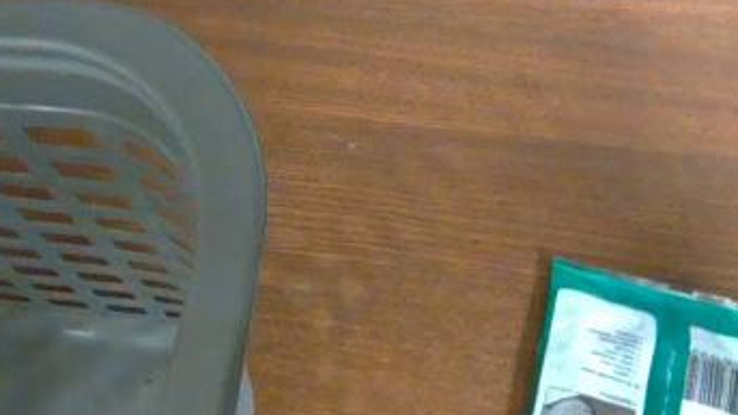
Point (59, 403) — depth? around 0.427 meters
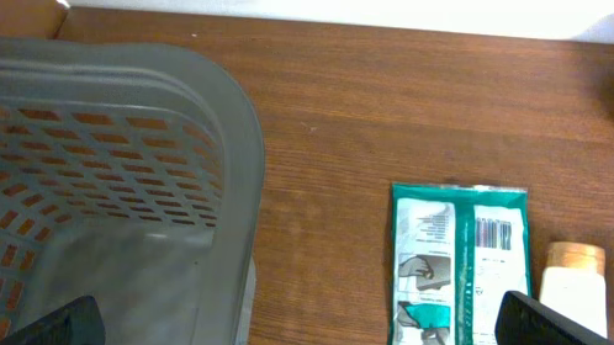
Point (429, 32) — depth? around 0.549 meters
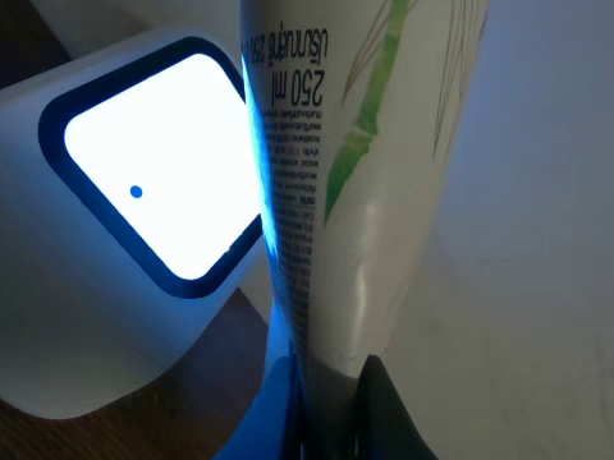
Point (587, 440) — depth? around 0.292 meters
